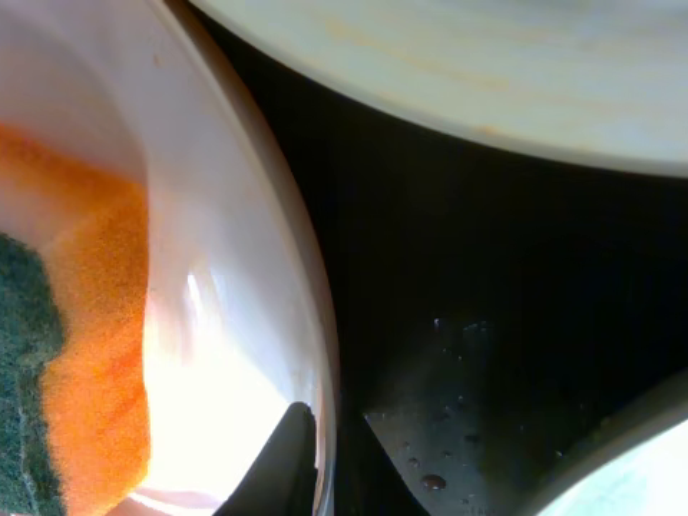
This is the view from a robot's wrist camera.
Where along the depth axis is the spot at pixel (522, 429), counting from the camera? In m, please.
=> About 0.090m
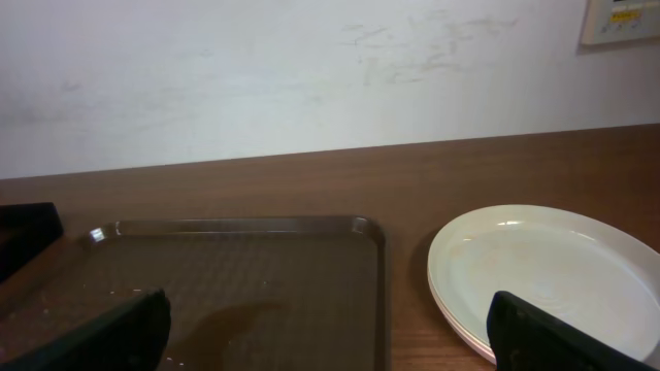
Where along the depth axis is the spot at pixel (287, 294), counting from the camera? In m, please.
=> About 0.326m
